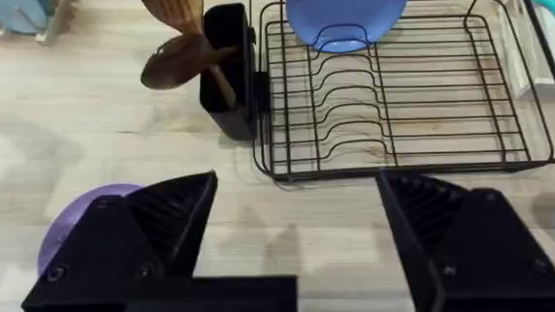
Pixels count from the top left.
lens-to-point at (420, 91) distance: 537mm.
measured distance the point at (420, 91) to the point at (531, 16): 177mm.
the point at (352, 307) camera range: 440mm.
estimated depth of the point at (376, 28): 536mm.
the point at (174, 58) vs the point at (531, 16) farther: The point at (531, 16).
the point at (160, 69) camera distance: 299mm.
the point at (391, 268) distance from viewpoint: 453mm.
